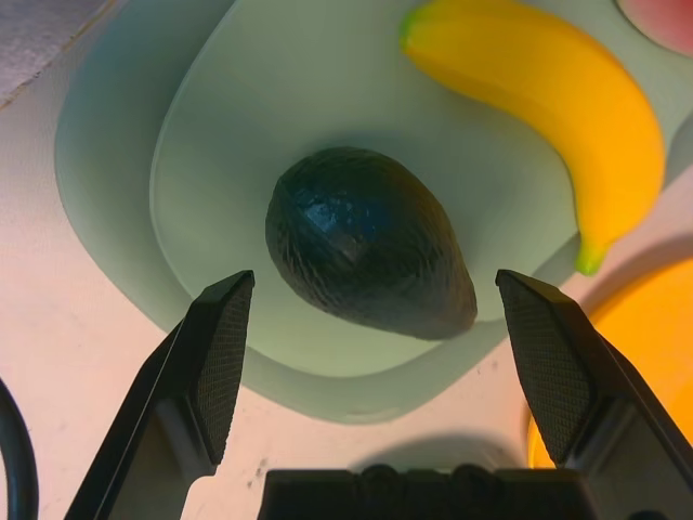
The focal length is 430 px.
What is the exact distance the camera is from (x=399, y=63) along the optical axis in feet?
0.492

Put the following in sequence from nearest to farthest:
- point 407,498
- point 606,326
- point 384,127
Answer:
point 407,498
point 384,127
point 606,326

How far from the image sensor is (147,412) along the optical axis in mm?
77

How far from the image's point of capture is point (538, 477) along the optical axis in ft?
0.203

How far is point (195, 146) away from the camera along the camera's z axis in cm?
14.3

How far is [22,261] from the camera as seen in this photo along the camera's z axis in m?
0.144

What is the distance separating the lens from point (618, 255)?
0.209 meters

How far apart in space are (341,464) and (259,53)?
7.36 inches

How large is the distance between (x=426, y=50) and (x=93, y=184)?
121 millimetres

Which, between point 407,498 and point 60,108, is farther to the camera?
point 60,108

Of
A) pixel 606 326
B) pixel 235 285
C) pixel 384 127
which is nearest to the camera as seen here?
pixel 235 285

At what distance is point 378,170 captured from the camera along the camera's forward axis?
13.6cm

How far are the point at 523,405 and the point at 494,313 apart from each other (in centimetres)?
6.7

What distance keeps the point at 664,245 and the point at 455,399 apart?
132mm

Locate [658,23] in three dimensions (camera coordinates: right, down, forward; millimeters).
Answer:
(124, -92, 165)

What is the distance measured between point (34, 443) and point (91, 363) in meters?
0.043

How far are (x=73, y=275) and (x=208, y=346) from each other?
0.290ft

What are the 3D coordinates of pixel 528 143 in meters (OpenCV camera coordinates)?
(0.077, -0.048, 0.174)

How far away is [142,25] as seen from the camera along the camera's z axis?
0.135 meters

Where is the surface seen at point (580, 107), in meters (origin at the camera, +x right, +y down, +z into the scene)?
(0.090, -0.057, 0.159)

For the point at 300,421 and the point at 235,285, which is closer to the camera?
the point at 235,285

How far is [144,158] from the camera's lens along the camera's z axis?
144 mm

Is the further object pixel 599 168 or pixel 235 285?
pixel 599 168
